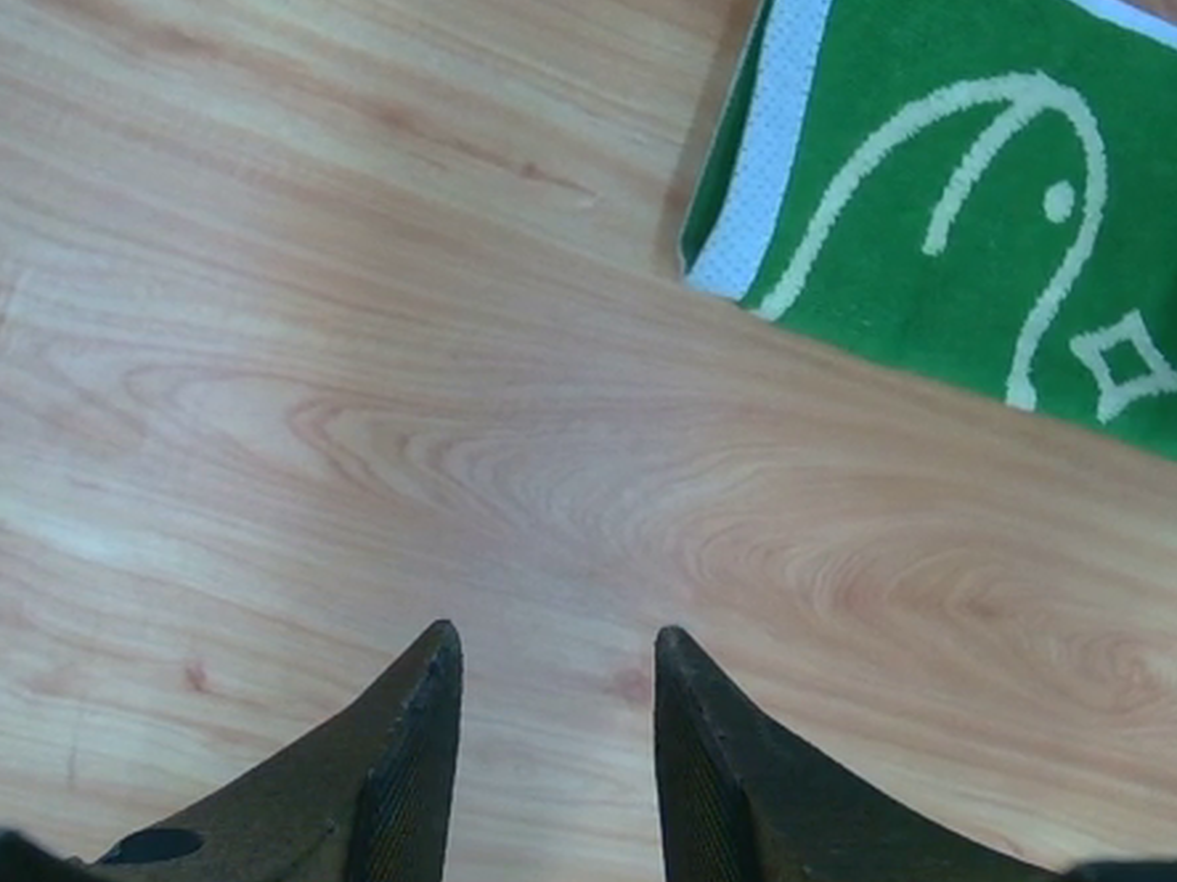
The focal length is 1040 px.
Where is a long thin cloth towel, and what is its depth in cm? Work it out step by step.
Position in the image: (984, 178)
Opposite edges: (1024, 409), (1152, 19)
Size in pixels = √((1152 − 1024)² + (409 − 19)²) = 410 px
True size ≈ 12.2 cm
Distance = focal length × true size / size in pixels = 1040 × 12.2 / 410 = 30.9 cm
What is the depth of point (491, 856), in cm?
33.0
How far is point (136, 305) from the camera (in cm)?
26.2
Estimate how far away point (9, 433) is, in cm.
26.2
